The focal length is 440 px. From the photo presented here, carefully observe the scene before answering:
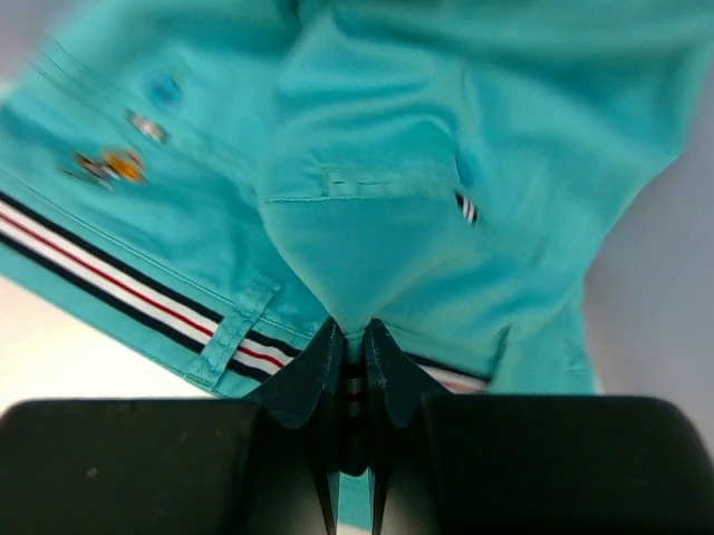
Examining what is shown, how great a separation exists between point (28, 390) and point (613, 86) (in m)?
0.316

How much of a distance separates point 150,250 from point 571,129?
8.36 inches

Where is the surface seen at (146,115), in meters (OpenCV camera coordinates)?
(-0.104, -0.076, 0.220)

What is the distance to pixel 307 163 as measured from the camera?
195mm

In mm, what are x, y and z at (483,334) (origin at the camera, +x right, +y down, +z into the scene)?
(66, 35, 222)

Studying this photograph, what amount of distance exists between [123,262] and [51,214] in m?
0.039

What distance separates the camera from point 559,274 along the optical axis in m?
0.229

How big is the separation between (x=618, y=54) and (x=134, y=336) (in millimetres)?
261

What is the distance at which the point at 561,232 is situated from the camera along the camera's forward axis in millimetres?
221

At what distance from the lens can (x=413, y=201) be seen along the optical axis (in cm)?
19.9

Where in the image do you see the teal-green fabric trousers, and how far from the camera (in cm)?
(368, 212), 19.4 cm

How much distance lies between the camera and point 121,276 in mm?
216

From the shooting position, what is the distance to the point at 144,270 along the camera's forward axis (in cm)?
21.9

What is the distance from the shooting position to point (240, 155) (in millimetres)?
221

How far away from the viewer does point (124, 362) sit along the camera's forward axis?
0.740ft
